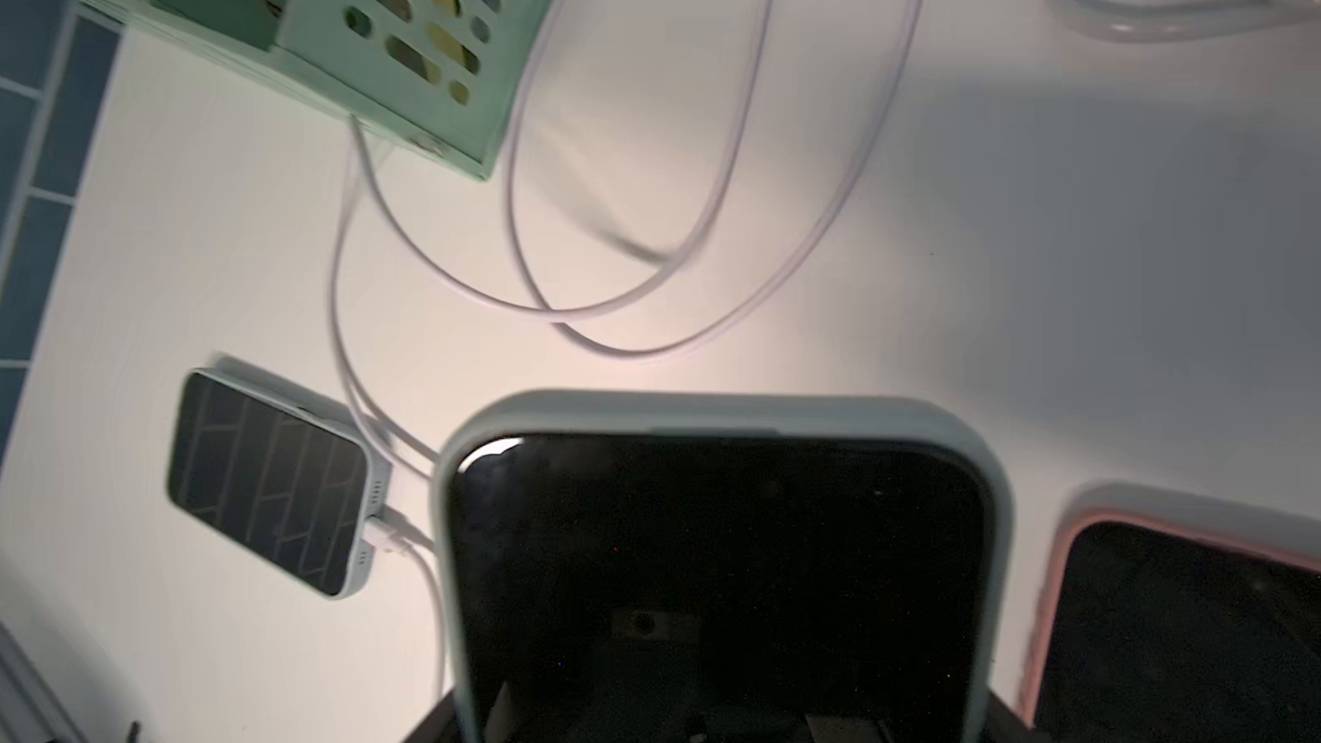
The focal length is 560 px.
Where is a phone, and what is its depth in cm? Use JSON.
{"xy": [275, 473], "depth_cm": 27.8}
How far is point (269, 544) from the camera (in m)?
0.276
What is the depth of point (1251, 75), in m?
0.160
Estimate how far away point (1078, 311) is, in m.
0.171
